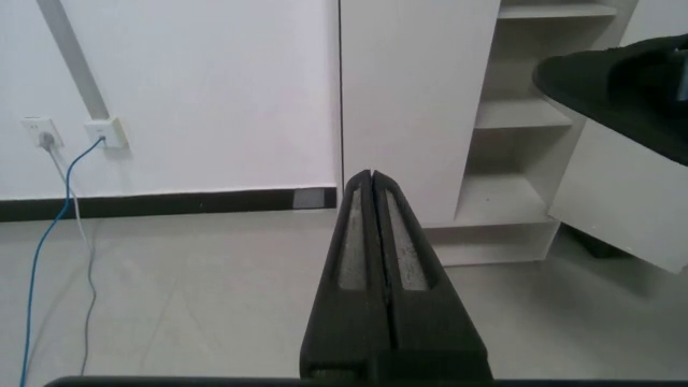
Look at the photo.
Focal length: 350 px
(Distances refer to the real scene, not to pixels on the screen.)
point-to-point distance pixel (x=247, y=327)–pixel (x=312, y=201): 13.3 inches
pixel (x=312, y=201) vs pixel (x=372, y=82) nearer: Pixel (x=372, y=82)
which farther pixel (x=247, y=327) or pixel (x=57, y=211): Pixel (x=57, y=211)
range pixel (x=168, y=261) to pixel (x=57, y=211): 13.1 inches
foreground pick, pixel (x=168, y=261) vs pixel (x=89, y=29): Pixel (x=89, y=29)
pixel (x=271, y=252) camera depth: 30.4 inches
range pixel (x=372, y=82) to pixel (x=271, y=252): 17.5 inches
